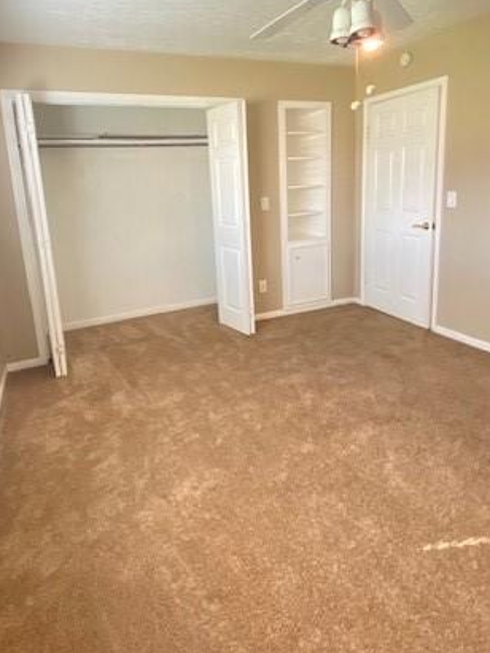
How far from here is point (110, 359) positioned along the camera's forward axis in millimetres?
3630

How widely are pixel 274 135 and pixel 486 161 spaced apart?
5.86 feet

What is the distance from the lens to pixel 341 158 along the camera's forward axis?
4331 mm

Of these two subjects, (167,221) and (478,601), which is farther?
(167,221)

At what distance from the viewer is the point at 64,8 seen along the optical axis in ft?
7.70

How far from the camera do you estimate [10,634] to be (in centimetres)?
155

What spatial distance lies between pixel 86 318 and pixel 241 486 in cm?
286

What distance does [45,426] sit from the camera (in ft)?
8.96

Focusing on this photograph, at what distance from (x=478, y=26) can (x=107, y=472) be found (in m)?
3.81

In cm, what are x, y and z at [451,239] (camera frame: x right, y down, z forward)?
(168, -74, 361)

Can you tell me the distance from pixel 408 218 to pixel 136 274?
2.73 meters

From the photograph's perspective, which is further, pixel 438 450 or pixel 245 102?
pixel 245 102

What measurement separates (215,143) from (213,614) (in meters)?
3.38

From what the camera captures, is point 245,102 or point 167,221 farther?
point 167,221

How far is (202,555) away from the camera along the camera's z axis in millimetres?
1833

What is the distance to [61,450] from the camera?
2.50 metres

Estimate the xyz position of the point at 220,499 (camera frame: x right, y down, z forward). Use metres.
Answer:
(-0.12, 0.76, 2.12)

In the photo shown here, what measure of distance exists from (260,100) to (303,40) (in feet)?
2.33

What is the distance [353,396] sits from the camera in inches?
117

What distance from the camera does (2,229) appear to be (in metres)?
3.21

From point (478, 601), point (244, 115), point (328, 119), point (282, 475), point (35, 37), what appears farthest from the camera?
point (328, 119)

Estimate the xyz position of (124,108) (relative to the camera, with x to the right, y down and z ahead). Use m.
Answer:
(-1.20, -2.18, 4.06)

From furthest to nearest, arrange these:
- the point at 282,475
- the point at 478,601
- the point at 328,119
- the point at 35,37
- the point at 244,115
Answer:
the point at 328,119 > the point at 244,115 > the point at 35,37 > the point at 282,475 > the point at 478,601
